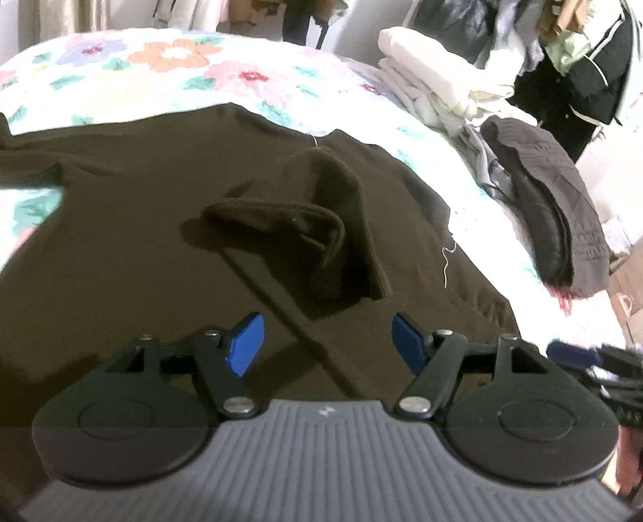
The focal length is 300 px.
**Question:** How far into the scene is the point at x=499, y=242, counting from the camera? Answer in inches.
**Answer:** 14.2 inches

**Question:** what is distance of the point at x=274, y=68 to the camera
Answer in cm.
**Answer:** 44.7 centimeters

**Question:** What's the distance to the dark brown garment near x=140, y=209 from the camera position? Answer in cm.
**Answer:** 19.8 centimeters

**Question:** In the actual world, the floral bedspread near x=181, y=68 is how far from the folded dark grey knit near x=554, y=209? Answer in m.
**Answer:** 0.624 meters

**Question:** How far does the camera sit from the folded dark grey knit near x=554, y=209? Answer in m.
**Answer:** 0.358 meters

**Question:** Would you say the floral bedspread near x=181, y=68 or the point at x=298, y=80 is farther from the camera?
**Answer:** the point at x=298, y=80

